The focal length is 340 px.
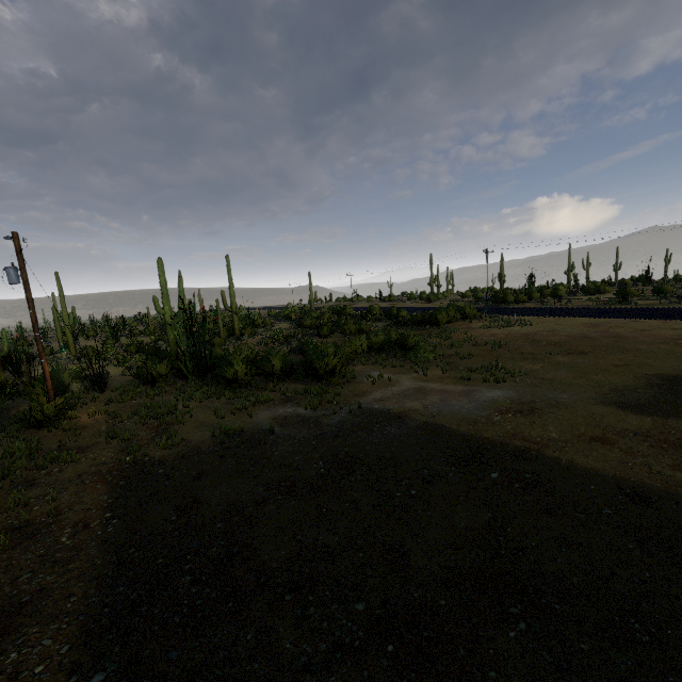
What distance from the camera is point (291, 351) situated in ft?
92.3

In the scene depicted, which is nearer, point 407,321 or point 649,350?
point 649,350

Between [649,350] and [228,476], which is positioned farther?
[649,350]

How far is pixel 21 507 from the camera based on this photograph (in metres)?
8.68

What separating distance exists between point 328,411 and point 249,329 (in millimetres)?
29198

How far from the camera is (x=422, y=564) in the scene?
5555 millimetres

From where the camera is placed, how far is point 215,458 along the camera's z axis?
10.3 metres

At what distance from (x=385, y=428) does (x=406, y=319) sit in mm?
26620

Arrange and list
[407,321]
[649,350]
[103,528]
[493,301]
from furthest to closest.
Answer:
[493,301] > [407,321] > [649,350] > [103,528]

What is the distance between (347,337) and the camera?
31.1 metres

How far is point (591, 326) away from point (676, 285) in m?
50.1

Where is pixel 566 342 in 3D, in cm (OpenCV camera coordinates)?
(1404, 10, 2125)

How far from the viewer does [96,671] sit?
438cm

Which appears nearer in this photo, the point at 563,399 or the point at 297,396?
the point at 563,399

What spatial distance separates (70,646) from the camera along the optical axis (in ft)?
15.8

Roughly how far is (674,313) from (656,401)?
22.6 m

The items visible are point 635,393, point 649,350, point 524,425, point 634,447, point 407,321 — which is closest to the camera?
point 634,447

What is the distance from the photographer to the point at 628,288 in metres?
40.7

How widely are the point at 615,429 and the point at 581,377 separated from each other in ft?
18.6

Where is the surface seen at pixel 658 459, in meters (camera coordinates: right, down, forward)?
(7.42, 2.78, 7.98)

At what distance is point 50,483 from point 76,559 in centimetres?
460

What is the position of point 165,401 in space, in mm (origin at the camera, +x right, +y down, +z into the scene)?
(-8378, 2877, 16297)

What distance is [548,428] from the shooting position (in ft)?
33.2
